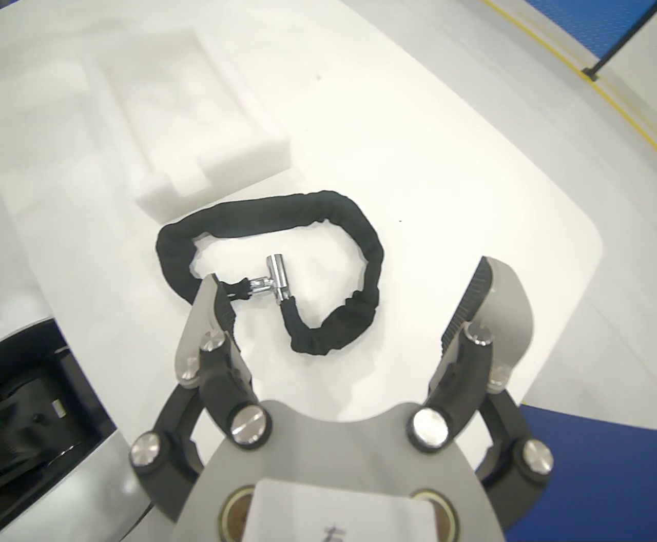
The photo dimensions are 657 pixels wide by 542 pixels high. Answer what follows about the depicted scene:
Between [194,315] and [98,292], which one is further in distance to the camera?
[98,292]

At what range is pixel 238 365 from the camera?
0.084 meters

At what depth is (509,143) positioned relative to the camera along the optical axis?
37.0 cm

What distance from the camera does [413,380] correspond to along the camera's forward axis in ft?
0.791

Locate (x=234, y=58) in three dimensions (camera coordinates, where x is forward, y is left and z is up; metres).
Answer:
(0.347, 0.152, 0.299)

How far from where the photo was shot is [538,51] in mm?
1792

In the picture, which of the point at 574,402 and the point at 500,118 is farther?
the point at 500,118

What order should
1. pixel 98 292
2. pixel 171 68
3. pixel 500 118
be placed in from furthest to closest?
pixel 500 118 → pixel 171 68 → pixel 98 292

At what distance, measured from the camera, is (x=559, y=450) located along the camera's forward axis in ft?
1.109

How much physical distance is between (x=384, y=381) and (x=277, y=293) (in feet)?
0.444

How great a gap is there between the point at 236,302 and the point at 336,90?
0.328m

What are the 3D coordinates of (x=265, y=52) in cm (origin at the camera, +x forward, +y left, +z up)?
(35.9, 10.9, 31.7)

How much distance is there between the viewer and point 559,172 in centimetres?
134.2

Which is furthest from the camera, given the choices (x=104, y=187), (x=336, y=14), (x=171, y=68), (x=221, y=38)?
(x=336, y=14)

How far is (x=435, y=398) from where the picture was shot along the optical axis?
6.9 centimetres

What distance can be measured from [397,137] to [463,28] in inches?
87.65

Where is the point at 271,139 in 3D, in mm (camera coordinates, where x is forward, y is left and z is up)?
(258, 68, 127)

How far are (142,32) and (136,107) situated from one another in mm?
112

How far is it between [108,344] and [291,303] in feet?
0.565

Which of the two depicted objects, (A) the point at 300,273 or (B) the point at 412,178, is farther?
(B) the point at 412,178

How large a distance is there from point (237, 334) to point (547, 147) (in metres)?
1.946

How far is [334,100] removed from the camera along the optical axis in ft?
1.138

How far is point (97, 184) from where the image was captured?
251 mm
